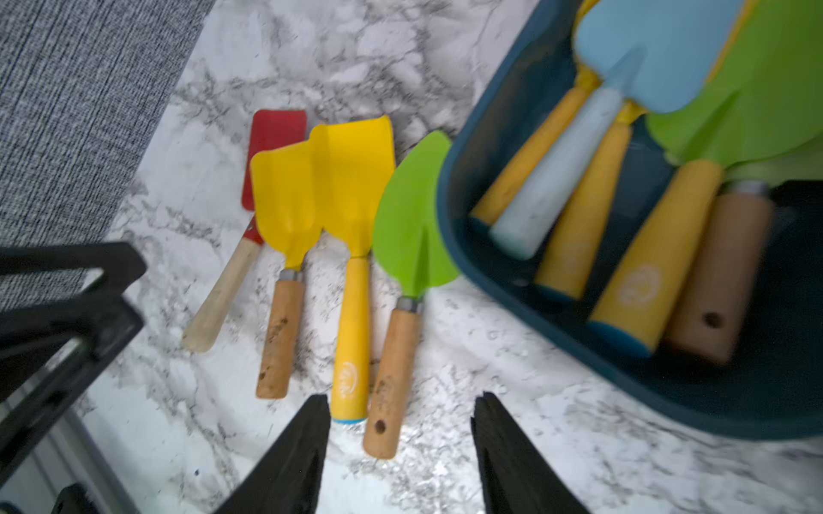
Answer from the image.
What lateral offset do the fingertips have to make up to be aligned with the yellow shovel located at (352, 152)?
For the yellow shovel located at (352, 152): 3.9 centimeters to the left.

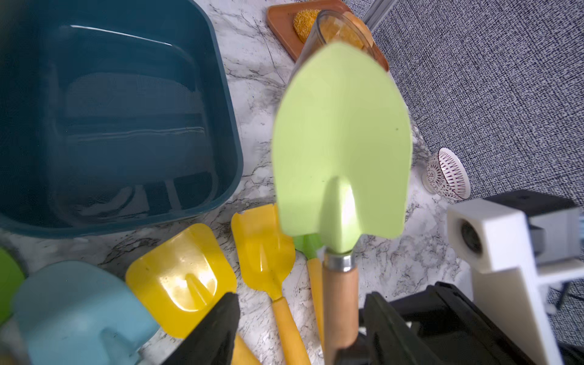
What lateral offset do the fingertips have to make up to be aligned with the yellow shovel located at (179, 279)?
For the yellow shovel located at (179, 279): 10.7 centimeters to the left.

